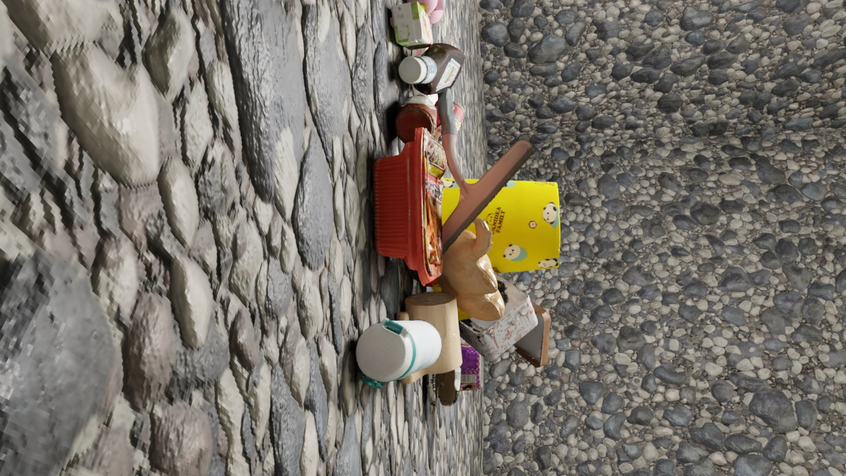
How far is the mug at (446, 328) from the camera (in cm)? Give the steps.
Edge pixels: (431, 292), (431, 374)
Actual span across the view ≈ 12.2 cm
Span in pixels = 374 - 292 = 82 px
Focal length ≈ 610 px
Depth = focal length × actual span / span in pixels = 610 × 12.2 / 82 = 90.8 cm
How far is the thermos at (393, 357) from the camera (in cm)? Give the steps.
Edge pixels: (355, 352), (440, 352)
Actual span across the view ≈ 10.0 cm
Span in pixels = 440 - 355 = 85 px
Depth = focal length × actual span / span in pixels = 610 × 10.0 / 85 = 71.8 cm
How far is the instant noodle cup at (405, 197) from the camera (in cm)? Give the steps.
Edge pixels: (426, 129), (420, 283)
Actual span across the view ≈ 19.5 cm
Span in pixels = √((426 - 420)² + (283 - 129)²) = 154 px
Depth = focal length × actual span / span in pixels = 610 × 19.5 / 154 = 77.2 cm
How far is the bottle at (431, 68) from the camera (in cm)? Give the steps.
Edge pixels: (398, 67), (462, 67)
Actual span across the view ≈ 9.9 cm
Span in pixels = 462 - 398 = 64 px
Depth = focal length × actual span / span in pixels = 610 × 9.9 / 64 = 94.4 cm
